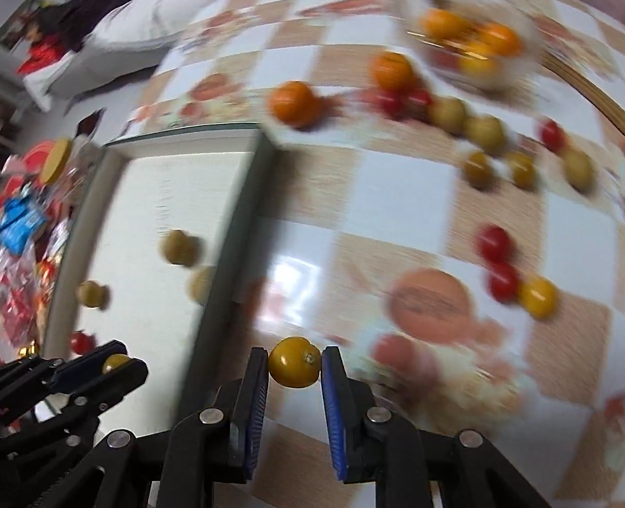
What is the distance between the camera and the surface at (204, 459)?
5.7 cm.

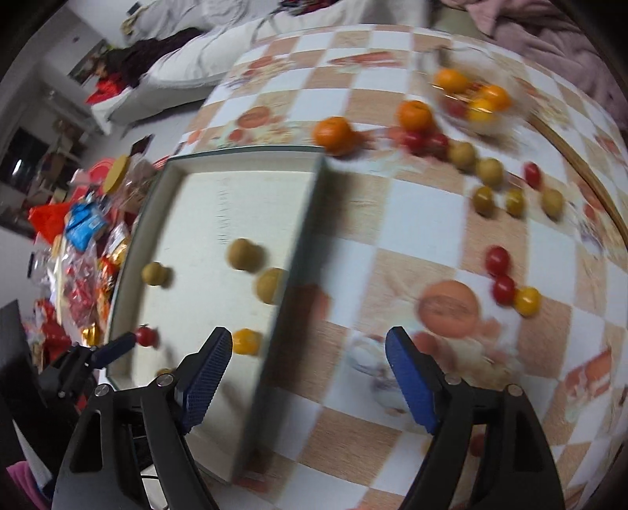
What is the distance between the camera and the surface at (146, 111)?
128.8 cm.

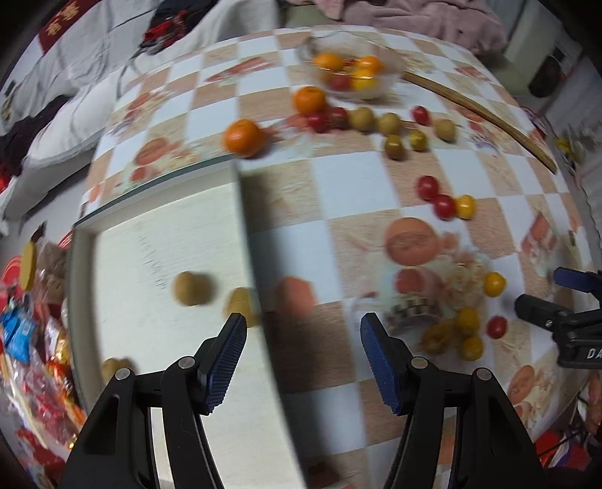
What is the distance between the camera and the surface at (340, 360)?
15.5 cm.

